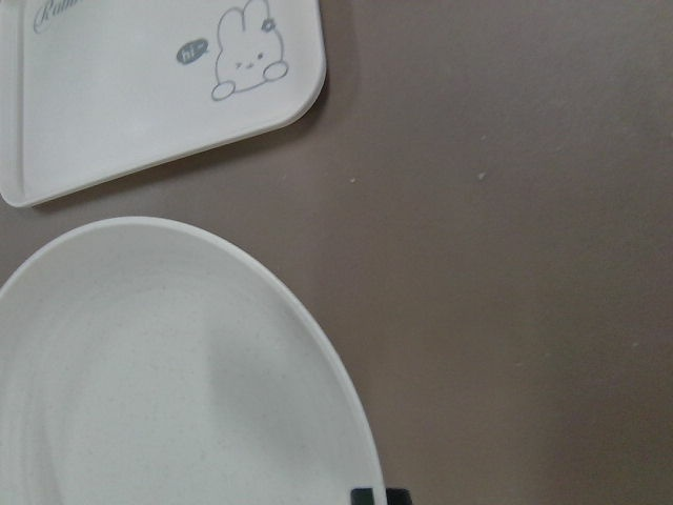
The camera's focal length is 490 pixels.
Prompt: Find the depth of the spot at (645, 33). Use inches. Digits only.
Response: 8.8

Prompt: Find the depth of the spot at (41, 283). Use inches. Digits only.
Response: 7.2

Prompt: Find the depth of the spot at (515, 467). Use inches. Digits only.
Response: 8.9

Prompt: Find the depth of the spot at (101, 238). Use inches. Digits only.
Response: 6.9

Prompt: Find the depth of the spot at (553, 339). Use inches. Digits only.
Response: 8.9

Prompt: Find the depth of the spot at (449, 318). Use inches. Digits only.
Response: 9.7

